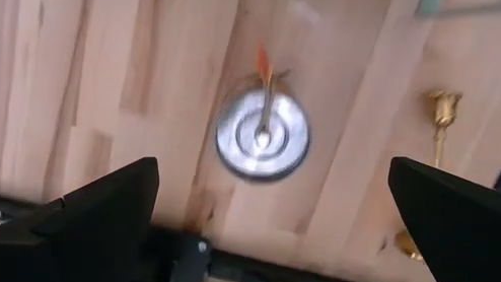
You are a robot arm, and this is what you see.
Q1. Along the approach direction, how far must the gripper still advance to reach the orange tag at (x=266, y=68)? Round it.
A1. 0.23 m

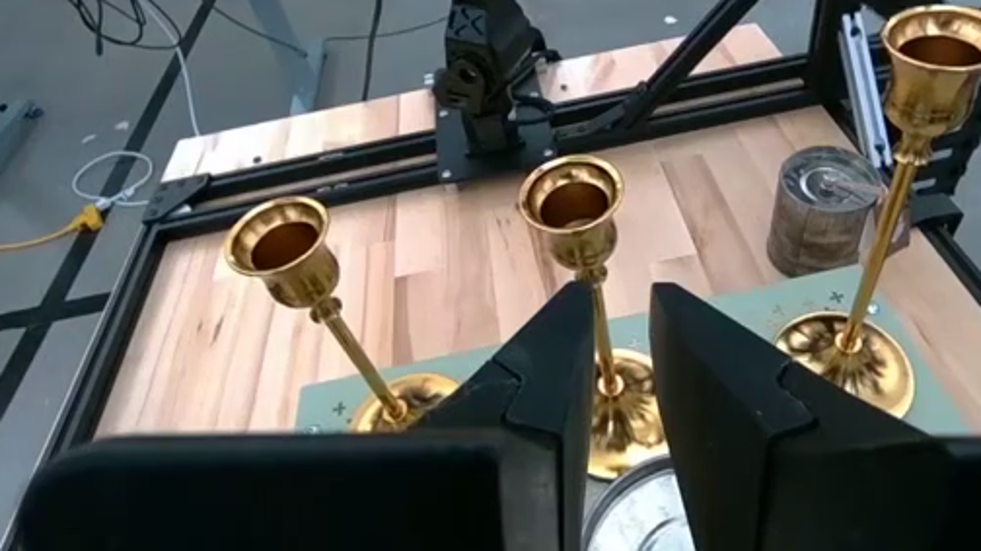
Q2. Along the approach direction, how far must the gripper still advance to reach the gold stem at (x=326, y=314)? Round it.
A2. 0.09 m

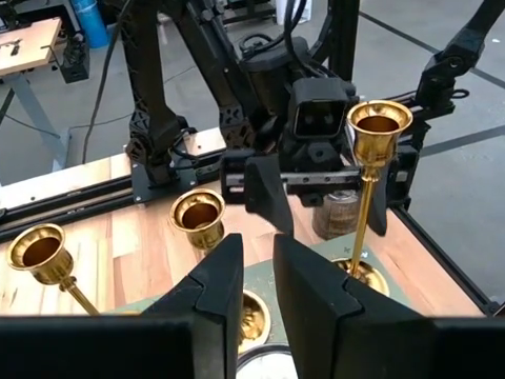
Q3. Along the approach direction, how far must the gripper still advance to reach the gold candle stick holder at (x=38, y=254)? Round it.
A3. 0.08 m

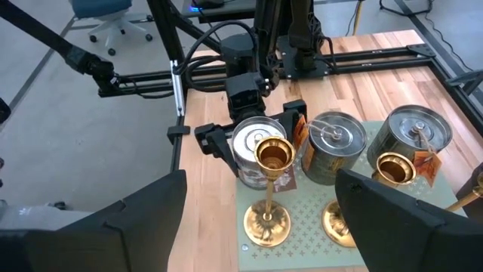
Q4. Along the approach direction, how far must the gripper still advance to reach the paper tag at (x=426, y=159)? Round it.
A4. 0.18 m

